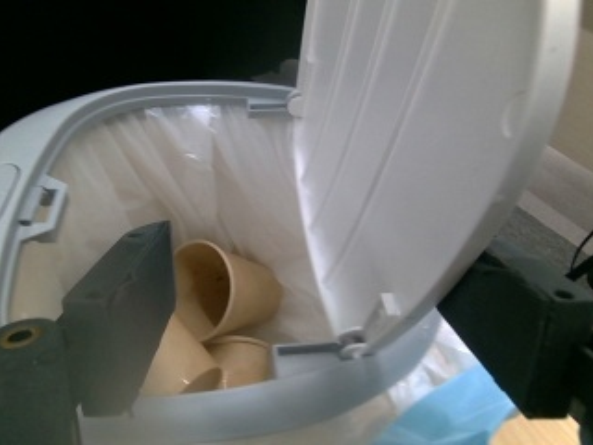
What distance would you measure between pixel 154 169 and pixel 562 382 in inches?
9.23

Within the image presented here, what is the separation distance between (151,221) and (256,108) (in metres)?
0.11

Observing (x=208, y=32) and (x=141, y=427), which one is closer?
(x=141, y=427)

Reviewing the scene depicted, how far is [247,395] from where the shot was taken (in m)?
0.12

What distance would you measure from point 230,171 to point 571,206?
1.48m

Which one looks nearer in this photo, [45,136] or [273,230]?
[45,136]

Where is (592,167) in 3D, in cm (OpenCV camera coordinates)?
(95.8, -17.8, 136.7)

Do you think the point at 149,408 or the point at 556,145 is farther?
the point at 556,145

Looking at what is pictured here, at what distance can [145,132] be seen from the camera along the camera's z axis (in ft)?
0.78

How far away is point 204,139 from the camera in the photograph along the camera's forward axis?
249 mm

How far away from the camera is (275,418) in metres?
0.12

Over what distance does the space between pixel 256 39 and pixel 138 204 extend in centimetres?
150.2

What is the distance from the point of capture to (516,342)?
75 millimetres

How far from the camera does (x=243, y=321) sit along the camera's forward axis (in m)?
0.28

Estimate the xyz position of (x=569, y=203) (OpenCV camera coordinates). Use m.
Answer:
(0.905, -0.065, 1.392)

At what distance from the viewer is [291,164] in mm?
255

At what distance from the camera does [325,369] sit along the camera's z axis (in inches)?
5.11
